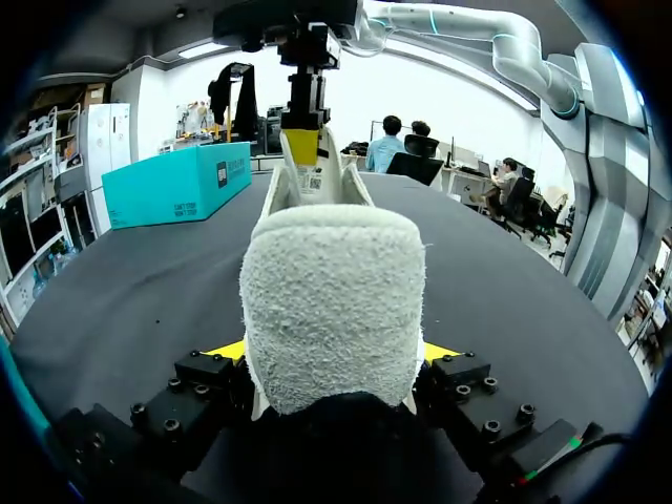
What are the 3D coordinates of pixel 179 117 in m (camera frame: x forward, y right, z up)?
(2.248, -2.364, 2.141)

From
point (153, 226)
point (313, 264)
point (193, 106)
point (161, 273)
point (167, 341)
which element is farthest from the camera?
point (193, 106)

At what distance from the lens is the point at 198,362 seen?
0.061 m

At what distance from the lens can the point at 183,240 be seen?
0.282 meters

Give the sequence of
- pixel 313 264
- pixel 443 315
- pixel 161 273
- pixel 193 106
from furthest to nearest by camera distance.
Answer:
pixel 193 106 → pixel 161 273 → pixel 443 315 → pixel 313 264

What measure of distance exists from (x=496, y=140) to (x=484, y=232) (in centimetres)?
407.2

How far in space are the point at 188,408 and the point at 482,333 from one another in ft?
0.686

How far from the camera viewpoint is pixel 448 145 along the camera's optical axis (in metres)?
2.726

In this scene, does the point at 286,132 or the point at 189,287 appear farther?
the point at 189,287

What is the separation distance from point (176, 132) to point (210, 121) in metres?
0.615

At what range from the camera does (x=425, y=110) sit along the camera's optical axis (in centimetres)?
258.0

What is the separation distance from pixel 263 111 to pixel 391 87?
72.04 inches

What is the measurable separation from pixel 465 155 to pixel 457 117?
0.667 metres

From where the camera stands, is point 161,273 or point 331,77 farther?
point 331,77

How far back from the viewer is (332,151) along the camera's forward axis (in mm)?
158

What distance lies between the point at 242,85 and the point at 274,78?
0.951 meters

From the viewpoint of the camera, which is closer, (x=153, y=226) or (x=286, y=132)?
(x=286, y=132)

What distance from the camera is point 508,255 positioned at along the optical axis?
29.8 cm

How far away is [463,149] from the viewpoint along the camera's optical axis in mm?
2803

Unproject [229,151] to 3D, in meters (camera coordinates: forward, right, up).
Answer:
(0.445, -0.250, 0.252)

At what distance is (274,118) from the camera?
2222 millimetres

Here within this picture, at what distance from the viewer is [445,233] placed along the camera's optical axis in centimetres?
35.4

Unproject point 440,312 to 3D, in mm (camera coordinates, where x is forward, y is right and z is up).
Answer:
(183, 98, -51)
